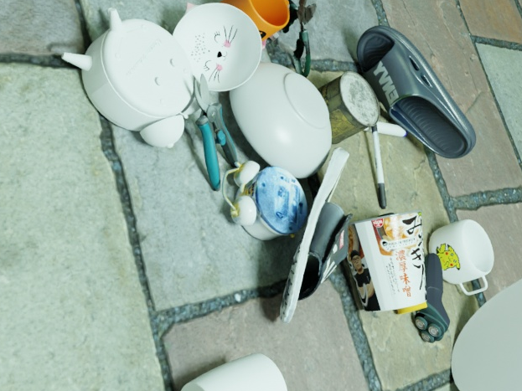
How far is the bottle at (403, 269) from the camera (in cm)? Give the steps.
Edge pixels: (398, 214), (407, 313)
Physical size across the line of sight ≈ 14.6 cm
Size in the image = √((407 - 398)² + (313 - 214)²) = 99 px
Focal length ≈ 770 px
Distance = focal length × physical size / size in the image = 770 × 14.6 / 99 = 113.6 cm
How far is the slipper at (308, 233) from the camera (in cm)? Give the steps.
Edge pixels: (341, 148), (281, 320)
Physical size across the line of sight ≈ 23.5 cm
Size in the image = √((341 - 281)² + (320 - 148)²) = 182 px
Distance = focal length × physical size / size in the image = 770 × 23.5 / 182 = 99.4 cm
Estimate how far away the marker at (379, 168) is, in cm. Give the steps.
Edge pixels: (374, 127), (383, 209)
Physical size across the line of sight ≈ 12.8 cm
Size in the image = √((383 - 374)² + (209 - 127)²) = 82 px
Distance = focal length × physical size / size in the image = 770 × 12.8 / 82 = 120.2 cm
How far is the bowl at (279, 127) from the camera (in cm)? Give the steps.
Edge pixels: (248, 80), (323, 162)
Physical size across the line of sight ≈ 15.2 cm
Size in the image = √((323 - 248)² + (162 - 80)²) = 111 px
Distance = focal length × physical size / size in the image = 770 × 15.2 / 111 = 105.4 cm
